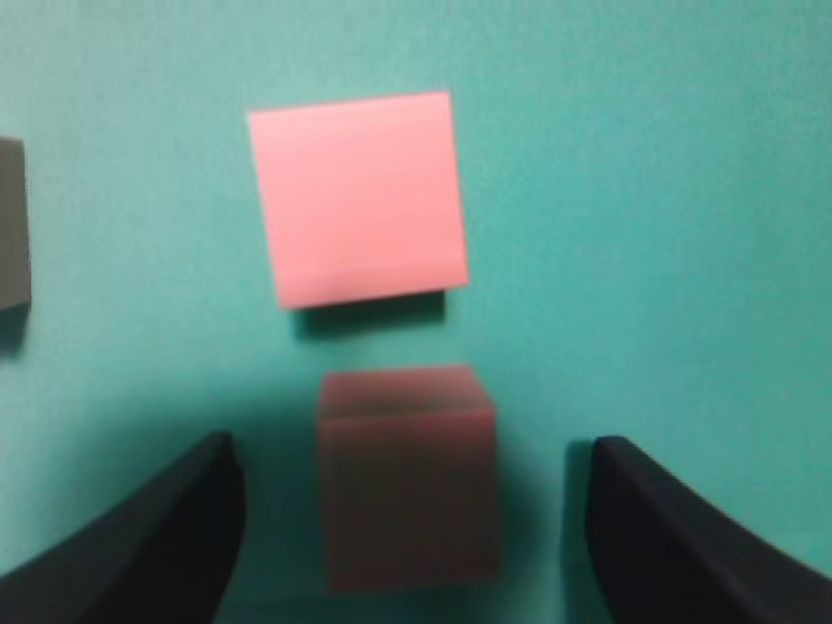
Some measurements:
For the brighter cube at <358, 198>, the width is 3.0 centimeters.
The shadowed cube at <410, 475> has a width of 2.8 centimeters.
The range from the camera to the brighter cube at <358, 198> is 9.6 centimeters.
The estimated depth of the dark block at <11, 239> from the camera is 11.4 centimeters.
